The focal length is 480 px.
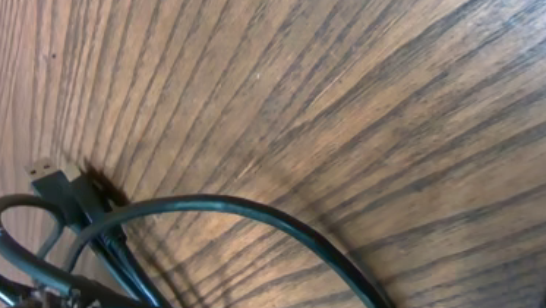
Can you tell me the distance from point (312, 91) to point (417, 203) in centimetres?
3.7

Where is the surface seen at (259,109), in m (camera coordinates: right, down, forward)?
(-0.003, -0.012, 0.132)

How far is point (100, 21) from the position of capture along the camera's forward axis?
6.84 inches

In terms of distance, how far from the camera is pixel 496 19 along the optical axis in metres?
0.081

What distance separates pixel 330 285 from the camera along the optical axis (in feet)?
0.451

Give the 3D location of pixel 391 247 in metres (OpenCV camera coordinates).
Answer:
(0.030, 0.023, 0.116)

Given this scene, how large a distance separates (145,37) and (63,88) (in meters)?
0.076

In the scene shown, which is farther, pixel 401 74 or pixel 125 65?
pixel 125 65

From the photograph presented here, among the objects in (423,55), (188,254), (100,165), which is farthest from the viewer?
(100,165)

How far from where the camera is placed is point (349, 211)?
0.401 feet

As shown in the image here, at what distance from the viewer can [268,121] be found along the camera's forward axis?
13.1 cm

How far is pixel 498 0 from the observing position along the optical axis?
0.080 meters

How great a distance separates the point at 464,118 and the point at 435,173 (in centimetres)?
1.5

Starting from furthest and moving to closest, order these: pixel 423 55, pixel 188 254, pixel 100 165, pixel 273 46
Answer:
pixel 100 165, pixel 188 254, pixel 273 46, pixel 423 55

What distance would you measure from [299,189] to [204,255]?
6.5cm

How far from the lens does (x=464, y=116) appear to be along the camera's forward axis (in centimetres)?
9.2

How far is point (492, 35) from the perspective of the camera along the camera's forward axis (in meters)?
0.083

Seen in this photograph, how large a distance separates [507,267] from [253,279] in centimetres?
8.9

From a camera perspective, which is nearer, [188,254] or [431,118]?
[431,118]

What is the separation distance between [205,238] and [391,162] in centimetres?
9.0

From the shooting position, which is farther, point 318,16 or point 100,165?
point 100,165

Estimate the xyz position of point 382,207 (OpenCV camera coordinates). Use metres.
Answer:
(0.027, 0.013, 0.114)

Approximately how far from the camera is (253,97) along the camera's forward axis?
5.20 inches
